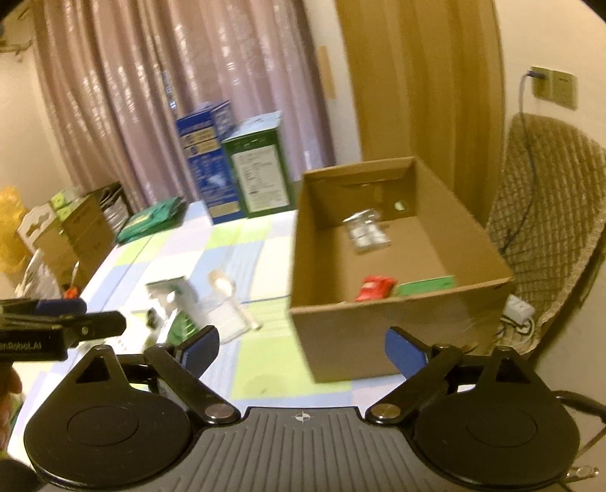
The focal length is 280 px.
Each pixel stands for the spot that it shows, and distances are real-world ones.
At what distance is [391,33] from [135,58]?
1416mm

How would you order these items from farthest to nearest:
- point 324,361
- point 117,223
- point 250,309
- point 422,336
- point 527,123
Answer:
point 117,223
point 527,123
point 250,309
point 324,361
point 422,336

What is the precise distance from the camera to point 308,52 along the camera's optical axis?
1169 millimetres

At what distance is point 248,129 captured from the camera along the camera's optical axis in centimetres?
58.7

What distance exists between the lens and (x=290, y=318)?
9.59 inches

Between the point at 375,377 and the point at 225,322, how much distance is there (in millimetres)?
242

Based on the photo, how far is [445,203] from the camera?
0.36 m

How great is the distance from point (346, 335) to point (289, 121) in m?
1.43

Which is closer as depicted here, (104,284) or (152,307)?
(152,307)

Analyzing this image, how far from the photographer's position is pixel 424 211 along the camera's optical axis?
0.47m

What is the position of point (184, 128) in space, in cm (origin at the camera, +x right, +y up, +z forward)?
(-25.4, 29.0, 53.3)

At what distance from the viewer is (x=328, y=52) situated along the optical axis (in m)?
0.81

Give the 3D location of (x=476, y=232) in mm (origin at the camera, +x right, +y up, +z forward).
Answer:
(196, 33, 274)

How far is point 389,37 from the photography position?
53.8cm

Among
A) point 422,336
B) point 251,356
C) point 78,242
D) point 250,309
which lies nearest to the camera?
point 422,336

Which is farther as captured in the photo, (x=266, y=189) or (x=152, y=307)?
(x=266, y=189)

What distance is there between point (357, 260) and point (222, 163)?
366mm

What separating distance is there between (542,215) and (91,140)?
230.7 cm

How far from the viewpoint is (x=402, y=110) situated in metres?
0.67

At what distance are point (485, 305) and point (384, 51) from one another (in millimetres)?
681

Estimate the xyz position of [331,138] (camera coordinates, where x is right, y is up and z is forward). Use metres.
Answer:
(0.165, 0.681, 1.461)

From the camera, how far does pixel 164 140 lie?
4.685ft

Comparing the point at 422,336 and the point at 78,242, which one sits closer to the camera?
the point at 422,336
